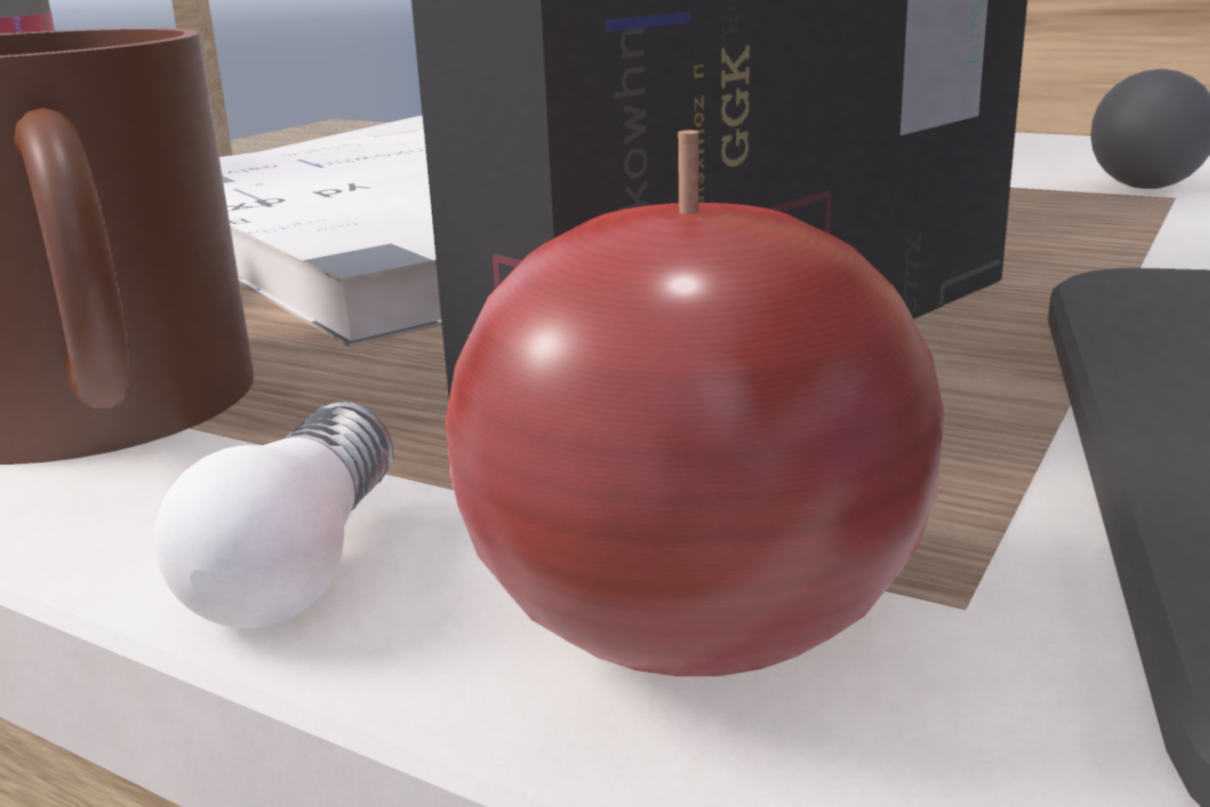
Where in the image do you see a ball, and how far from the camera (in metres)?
(1152, 128), 0.409 metres

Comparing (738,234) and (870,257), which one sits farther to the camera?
(870,257)

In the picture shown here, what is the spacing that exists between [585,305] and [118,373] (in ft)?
0.362

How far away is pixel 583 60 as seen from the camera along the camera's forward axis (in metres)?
0.201

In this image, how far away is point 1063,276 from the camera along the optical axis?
0.334 meters

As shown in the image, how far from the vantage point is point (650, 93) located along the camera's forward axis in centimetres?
21.5

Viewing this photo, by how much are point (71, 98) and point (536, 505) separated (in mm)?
141

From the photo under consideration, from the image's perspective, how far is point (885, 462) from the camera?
0.447 ft

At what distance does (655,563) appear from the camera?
13.2 centimetres

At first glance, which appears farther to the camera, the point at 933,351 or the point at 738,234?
the point at 933,351

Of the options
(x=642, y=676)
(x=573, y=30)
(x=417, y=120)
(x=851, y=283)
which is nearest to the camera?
(x=851, y=283)

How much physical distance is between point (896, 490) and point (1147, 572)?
51 mm

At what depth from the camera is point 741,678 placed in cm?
16.1

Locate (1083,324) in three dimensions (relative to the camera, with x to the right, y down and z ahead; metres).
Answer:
(0.108, -0.018, 0.264)

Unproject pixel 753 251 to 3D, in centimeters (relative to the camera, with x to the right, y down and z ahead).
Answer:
(1.8, -1.8, 14.0)

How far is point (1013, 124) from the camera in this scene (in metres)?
0.313

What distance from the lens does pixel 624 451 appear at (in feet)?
0.428

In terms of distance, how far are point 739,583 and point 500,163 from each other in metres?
0.107

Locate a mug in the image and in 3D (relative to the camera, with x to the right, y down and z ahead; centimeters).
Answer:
(151,239), at (-9.2, -3.3, 23.6)
